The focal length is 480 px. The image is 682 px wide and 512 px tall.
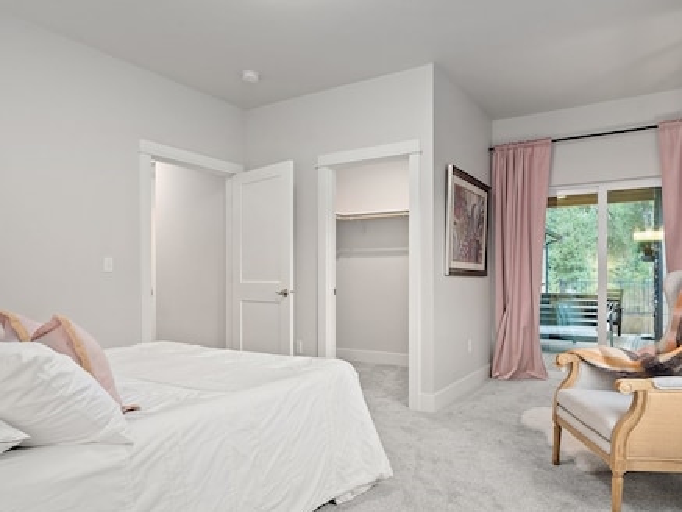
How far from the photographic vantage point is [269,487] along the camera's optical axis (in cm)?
173

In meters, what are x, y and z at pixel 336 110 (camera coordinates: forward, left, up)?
(4.16, 0.03, 1.23)

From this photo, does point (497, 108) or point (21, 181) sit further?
point (497, 108)

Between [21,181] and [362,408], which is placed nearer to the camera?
[362,408]

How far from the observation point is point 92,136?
3548mm

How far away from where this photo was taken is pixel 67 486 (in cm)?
117

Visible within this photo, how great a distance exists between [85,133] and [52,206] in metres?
0.58

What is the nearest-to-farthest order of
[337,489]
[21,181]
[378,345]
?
1. [337,489]
2. [21,181]
3. [378,345]

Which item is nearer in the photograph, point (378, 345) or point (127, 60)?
point (127, 60)

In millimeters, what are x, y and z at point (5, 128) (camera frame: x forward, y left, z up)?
(3103, 2012, 760)

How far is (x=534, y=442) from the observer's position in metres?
2.82

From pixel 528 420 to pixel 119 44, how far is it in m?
3.86

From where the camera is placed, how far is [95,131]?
3.57 meters

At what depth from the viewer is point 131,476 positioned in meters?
1.31

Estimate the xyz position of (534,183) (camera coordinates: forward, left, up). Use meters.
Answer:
(4.62, -1.90, 0.71)

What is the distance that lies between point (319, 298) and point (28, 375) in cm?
304

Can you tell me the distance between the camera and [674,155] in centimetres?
396

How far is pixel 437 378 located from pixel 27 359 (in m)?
2.95

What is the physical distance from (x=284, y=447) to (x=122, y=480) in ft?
2.12

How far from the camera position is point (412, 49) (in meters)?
3.45

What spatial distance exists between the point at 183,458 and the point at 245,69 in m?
3.17

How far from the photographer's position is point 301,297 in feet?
14.3

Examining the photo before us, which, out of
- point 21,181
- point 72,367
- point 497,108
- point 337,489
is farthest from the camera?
point 497,108
